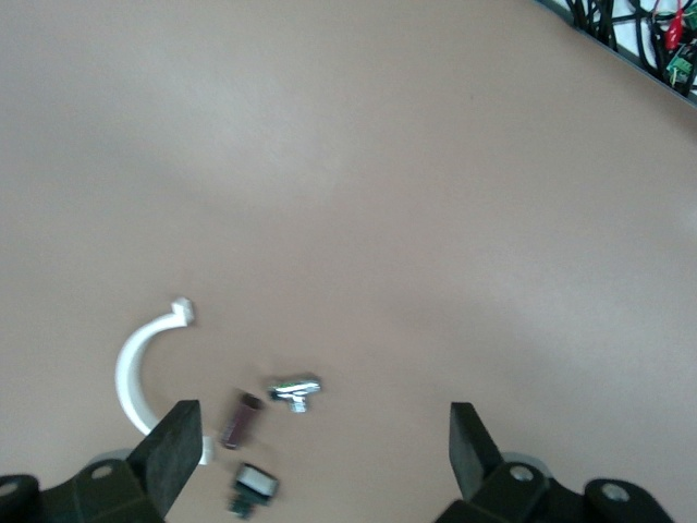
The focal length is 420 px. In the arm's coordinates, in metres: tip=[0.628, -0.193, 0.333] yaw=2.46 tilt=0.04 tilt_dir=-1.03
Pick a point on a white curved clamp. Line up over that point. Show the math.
White curved clamp: pixel (129, 391)
Spot straight below the gripper: (354, 299)
Offset right in the picture: about -0.268 m
Offset up in the picture: about -0.106 m
Picture right, in the arm's axes = (cos(yaw), sin(yaw)) = (cos(2.46), sin(2.46)) = (-0.777, 0.630)
Picture up, in the arm's axes = (-sin(yaw), cos(yaw)) = (-0.630, -0.777)
Move = offset right * picture right + offset up * picture up = -0.268 * (-0.777, 0.630) + (-0.106) * (-0.630, -0.777) = (0.275, -0.086) m
Goal = tip + move = (0.628, -0.193) + (0.275, -0.086) = (0.903, -0.279) m
Length of the move = sqrt(0.275^2 + (-0.086)^2) = 0.288 m
Already lined up (within 0.02 m)? 0.288 >= 0.02, so no
